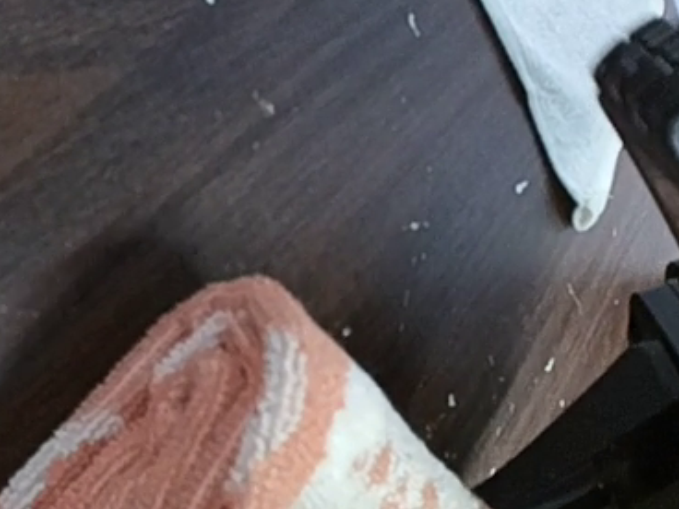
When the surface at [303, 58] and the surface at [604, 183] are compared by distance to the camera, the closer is the surface at [303, 58].
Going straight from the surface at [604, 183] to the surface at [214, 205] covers 18 cm.
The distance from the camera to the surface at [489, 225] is 18 cm.
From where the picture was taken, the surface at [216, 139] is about 11 cm away.
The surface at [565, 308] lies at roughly 22 cm from the camera.
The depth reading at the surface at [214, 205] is 11 cm.
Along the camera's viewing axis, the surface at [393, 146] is 15 cm out.
